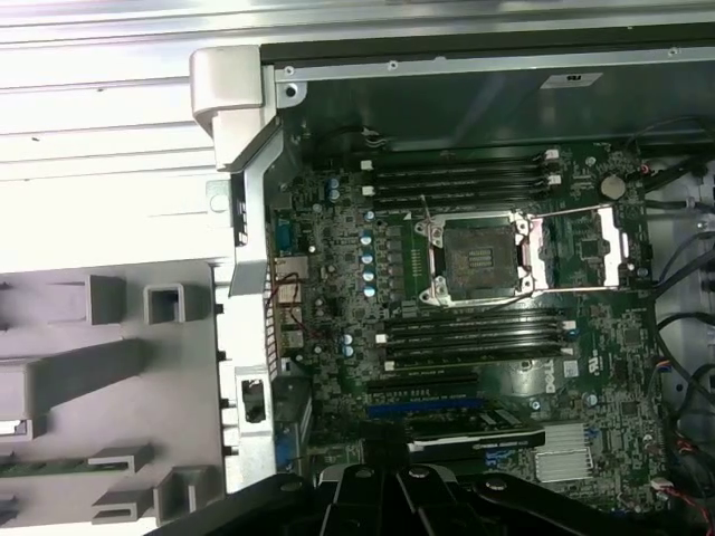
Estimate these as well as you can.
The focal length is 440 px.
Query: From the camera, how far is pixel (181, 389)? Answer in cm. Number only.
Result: 36.4
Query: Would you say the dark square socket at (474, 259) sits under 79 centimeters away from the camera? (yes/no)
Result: yes
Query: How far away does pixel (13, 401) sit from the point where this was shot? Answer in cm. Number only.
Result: 22.4
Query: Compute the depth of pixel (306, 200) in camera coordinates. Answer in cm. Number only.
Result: 36.0
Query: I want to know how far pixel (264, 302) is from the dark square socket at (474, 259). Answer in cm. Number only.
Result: 20.7
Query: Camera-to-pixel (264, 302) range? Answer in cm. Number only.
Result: 20.6
